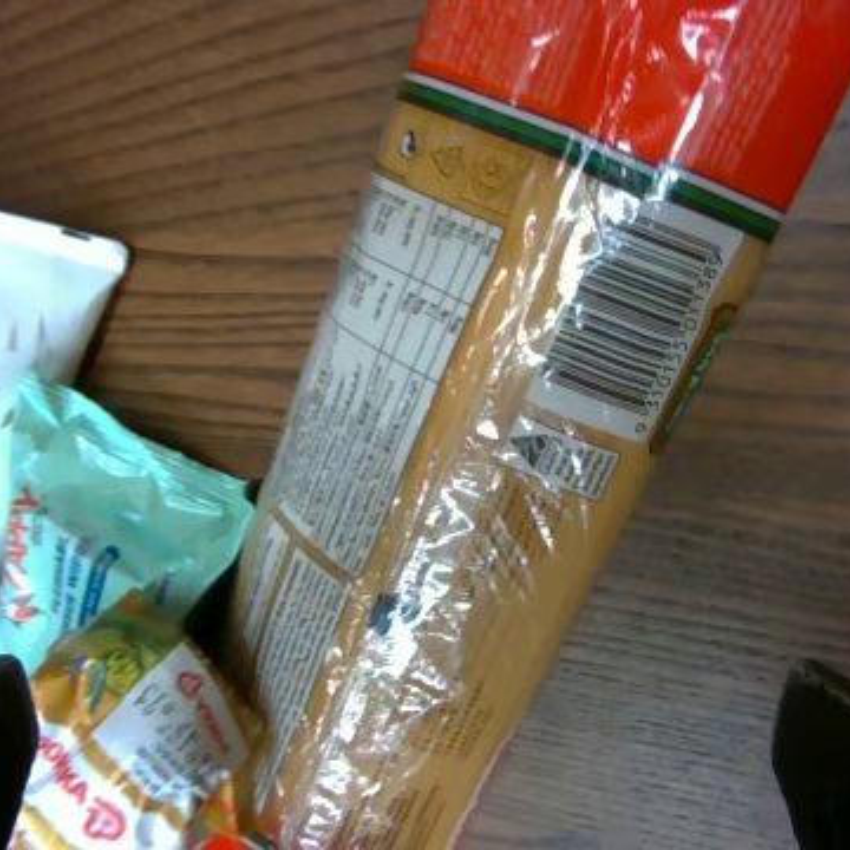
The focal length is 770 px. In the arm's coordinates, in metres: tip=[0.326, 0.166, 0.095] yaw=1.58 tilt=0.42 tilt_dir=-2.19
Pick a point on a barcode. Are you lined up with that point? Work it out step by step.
Barcode: at (631, 319)
Where the gripper would land: (518, 528)
Gap right in the picture ≈ 0.020 m
Gap up in the picture ≈ 0.044 m
Picture right, in the arm's axes = (cos(yaw), sin(yaw)) = (cos(1.58), sin(1.58)) = (-0.009, 1.000)
Picture up, in the arm's axes = (-sin(yaw), cos(yaw)) = (-1.000, -0.009)
Move = gap right × picture right + gap up × picture up = 0.020 × (-0.009, 1.000) + 0.044 × (-1.000, -0.009) = (-0.044, 0.020) m
New position = tip + move = (0.326, 0.166) + (-0.044, 0.020) = (0.282, 0.186) m
Distance to move = √((-0.044)² + 0.020²) = 0.048 m
Lined up (within 0.02 m)? 0.048 ≥ 0.02, so no
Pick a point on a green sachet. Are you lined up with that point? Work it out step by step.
Green sachet: at (128, 518)
Where the gripper would land: (518, 528)
Gap right in the picture ≈ -0.111 m
Gap up in the picture ≈ -0.014 m
Picture right, in the arm's axes = (cos(yaw), sin(yaw)) = (cos(1.58), sin(1.58)) = (-0.009, 1.000)
Picture up, in the arm's axes = (-sin(yaw), cos(yaw)) = (-1.000, -0.009)
Move = gap right × picture right + gap up × picture up = -0.111 × (-0.009, 1.000) + (-0.014) × (-1.000, -0.009) = (0.015, -0.111) m
New position = tip + move = (0.326, 0.166) + (0.015, -0.111) = (0.341, 0.055) m
Distance to move = √(0.015² + (-0.111)²) = 0.112 m
Lined up (within 0.02 m)? 0.112 ≥ 0.02, so no
